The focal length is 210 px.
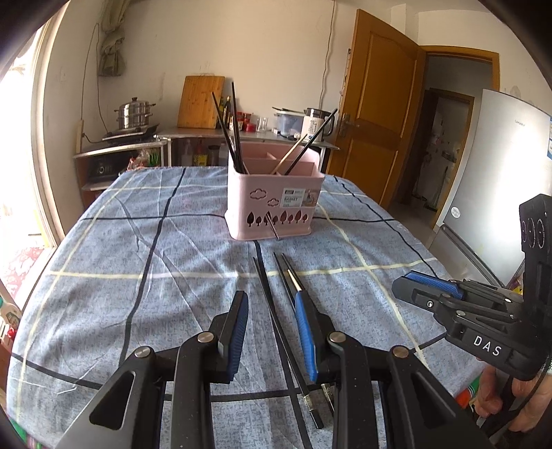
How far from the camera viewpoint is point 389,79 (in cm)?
110.1

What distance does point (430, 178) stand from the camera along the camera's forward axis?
2790mm

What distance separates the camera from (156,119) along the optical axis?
4.216 feet

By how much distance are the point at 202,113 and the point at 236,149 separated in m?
1.40

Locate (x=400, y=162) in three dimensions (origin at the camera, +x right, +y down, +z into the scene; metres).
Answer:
(1.160, -0.720, 1.590)

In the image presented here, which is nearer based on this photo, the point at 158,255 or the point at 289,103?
the point at 158,255

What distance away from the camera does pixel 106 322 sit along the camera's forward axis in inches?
6.74

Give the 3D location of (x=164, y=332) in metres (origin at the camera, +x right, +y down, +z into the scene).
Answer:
(-0.113, 0.094, 0.185)

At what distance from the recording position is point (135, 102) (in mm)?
944

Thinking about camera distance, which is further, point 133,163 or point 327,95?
point 327,95

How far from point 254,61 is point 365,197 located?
1.45 meters

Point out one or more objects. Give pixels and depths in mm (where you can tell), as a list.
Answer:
- fridge [500,189]
- pink utensil basket [272,203]: 324 mm
- cloth-covered table [137,276]: 236 mm

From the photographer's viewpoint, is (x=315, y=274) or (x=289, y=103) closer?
(x=315, y=274)

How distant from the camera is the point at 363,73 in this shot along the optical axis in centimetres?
106.7

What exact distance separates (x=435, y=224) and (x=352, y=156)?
1.87 metres

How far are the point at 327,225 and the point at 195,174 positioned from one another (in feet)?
1.28

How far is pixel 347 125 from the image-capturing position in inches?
51.91

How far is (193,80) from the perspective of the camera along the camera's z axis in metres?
1.17
